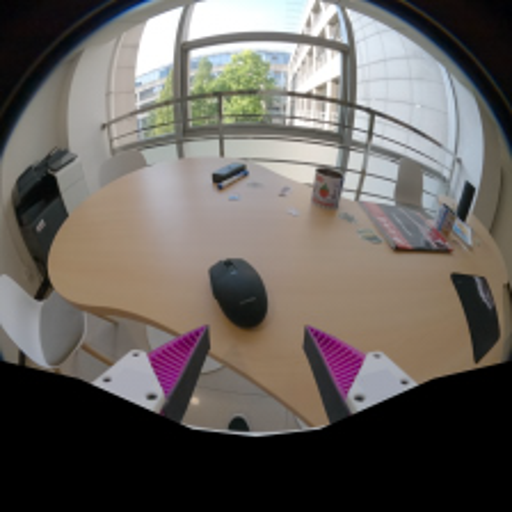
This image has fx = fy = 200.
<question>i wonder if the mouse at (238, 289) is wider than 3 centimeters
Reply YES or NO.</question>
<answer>YES.</answer>
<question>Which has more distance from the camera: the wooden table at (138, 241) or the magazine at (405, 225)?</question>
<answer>The magazine is the farther one.</answer>
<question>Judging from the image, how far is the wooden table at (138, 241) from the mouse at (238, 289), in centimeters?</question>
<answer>Best guess: 26.3 centimeters.</answer>
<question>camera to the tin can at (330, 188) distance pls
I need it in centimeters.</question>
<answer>I'd estimate 42.1 centimeters.</answer>
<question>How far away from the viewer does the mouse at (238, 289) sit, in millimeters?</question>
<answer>About 231 millimeters from the camera.</answer>
